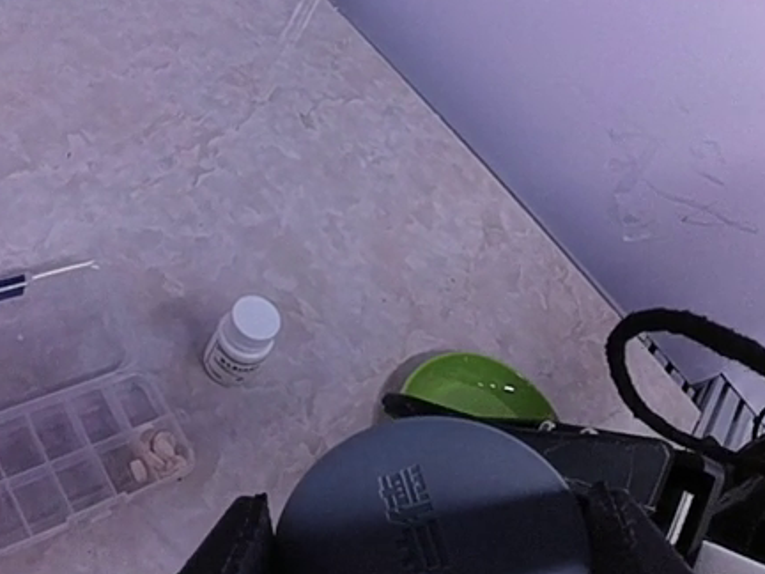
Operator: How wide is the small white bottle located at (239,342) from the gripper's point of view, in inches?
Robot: 1.3
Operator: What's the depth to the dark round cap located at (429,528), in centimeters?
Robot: 8.3
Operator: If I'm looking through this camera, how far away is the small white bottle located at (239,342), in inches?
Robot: 13.1
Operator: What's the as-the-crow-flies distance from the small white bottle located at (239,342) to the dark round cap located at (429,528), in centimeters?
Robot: 27.1
